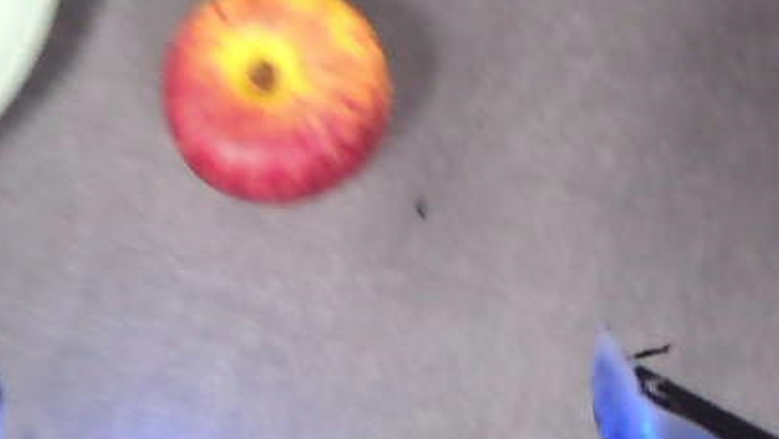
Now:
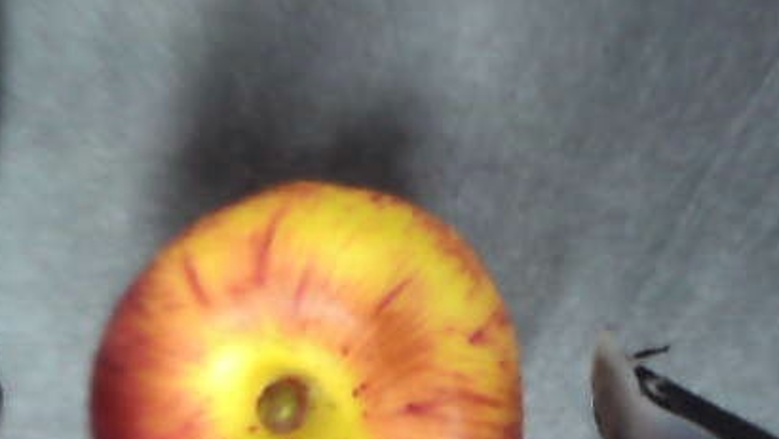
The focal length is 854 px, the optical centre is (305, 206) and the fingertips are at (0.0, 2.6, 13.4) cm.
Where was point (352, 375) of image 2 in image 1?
[295, 56]
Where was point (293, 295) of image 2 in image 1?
[268, 18]
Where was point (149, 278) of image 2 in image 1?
[196, 11]
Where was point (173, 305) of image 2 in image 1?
[209, 23]
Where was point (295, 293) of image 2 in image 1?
[269, 17]
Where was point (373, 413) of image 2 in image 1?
[304, 73]
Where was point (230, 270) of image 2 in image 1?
[238, 7]
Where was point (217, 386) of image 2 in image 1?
[228, 60]
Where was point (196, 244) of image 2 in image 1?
out of view
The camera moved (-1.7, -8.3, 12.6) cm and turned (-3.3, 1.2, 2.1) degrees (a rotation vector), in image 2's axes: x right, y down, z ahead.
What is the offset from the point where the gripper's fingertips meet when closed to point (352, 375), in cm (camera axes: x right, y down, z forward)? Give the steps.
Match in image 1: (295, 56)
Lens distortion: small
Without the rotation = (295, 56) rotated by (3.3, -1.2, -2.1) degrees = (270, 5)
Shift in y = 5 - 375 = -370 px
Pixels from centre = 5 - 206 = -201 px
Depth = (focal length * move down - pixels from centre * move ahead) / shift = (854 * (-8.3) - (-201) * 12.6) / (-370) = (-7088.2 - (-2532.6)) / (-370) = -4555.6 / (-370) = 12.3 cm
Right of the camera = (x - centre x) * depth / focal length = (352 - 305) * 12.3 / 854 = 0.7 cm
Down from the camera = (y - centre y) * depth / focal length = (375 - 206) * 12.3 / 854 = 2.4 cm
Offset = (right, down, depth) - fingertips = (0.7, 2.4, 12.3) - (0.0, 2.6, 13.4) = (0.7, -0.2, -1.1) cm
Would closing now pinch that exact spot? yes
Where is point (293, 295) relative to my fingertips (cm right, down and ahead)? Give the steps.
Match in image 1: (268, 18)
Lens distortion: small
Without the rotation = (268, 18) rotated by (3.3, -1.2, -2.1) degrees = (242, -33)
Shift in y = -33 - 295 = -328 px
Pixels from centre = -33 - 206 = -239 px
Depth = (focal length * move down - pixels from centre * move ahead) / shift = (854 * (-8.3) - (-239) * 12.6) / (-328) = (-7088.2 - (-3011.4)) / (-328) = -4076.8 / (-328) = 12.4 cm
Right of the camera = (x - centre x) * depth / focal length = (293 - 305) * 12.4 / 854 = -0.2 cm
Down from the camera = (y - centre y) * depth / focal length = (295 - 206) * 12.4 / 854 = 1.3 cm
Offset = (right, down, depth) - fingertips = (-0.2, 1.3, 12.4) - (0.0, 2.6, 13.4) = (-0.2, -1.3, -1.0) cm
Would closing now pinch that exact spot? maybe
